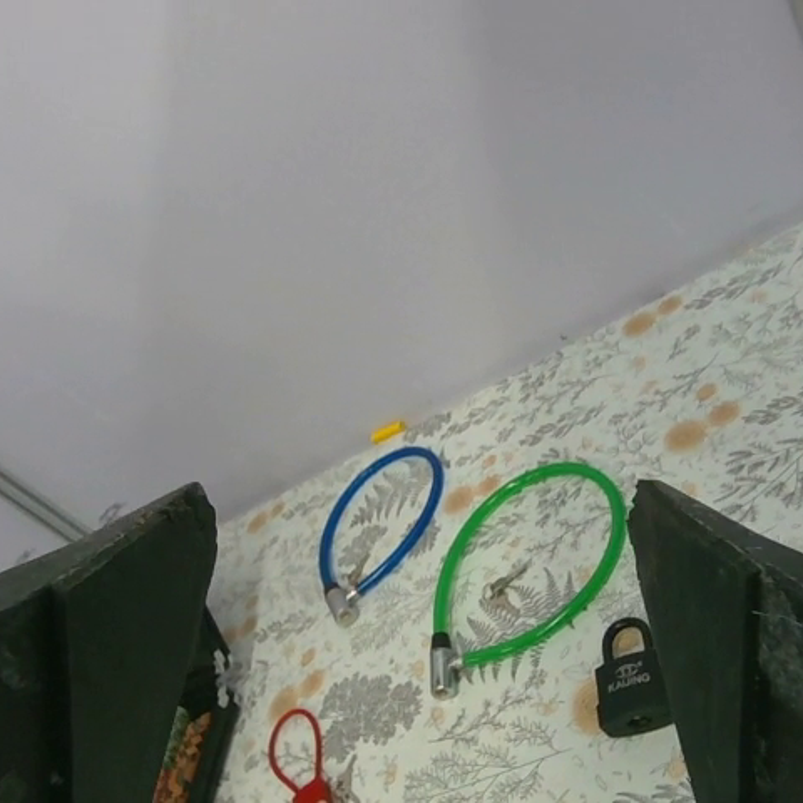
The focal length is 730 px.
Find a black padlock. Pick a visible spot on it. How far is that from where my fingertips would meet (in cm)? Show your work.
Where the fingertips would meet: at (421, 498), depth ≈ 14.9 cm
Black padlock: at (633, 701), depth ≈ 50.8 cm
Forward = object depth - fingertip depth = 50.8 - 14.9 = 35.9 cm
Right of the fingertips ≈ 14.8 cm
Down from the fingertips ≈ 18.8 cm
Total distance = √(forward² + right² + down²) = √(35.9² + 14.8² + 18.8²) = 43.1 cm
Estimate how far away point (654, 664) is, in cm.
51.5
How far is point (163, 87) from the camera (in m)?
0.744
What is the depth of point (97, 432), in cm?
104.8
